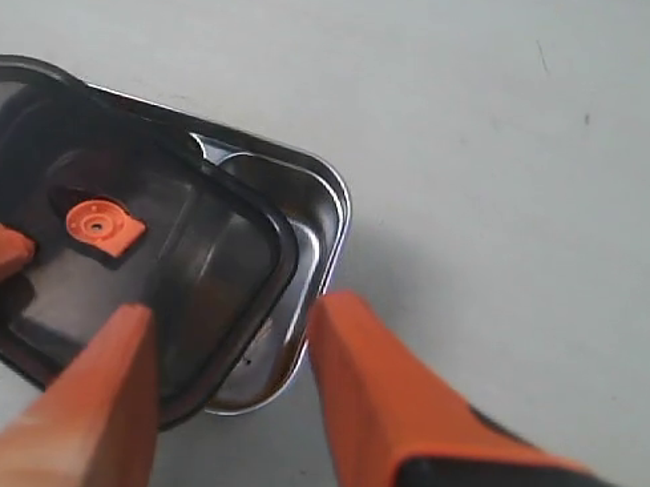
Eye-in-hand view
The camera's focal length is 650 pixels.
The Euclidean distance from the gripper fingertips to the box seen at [325, 213] is 27.4 cm.
